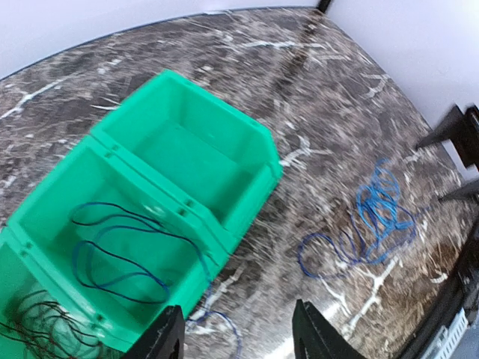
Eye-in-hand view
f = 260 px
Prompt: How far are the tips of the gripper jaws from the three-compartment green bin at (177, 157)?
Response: 0.248 m away.

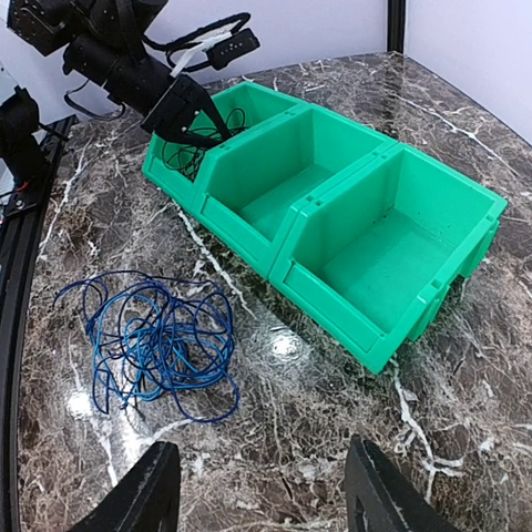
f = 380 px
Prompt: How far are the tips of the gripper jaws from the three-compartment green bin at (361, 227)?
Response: 0.297 m away.

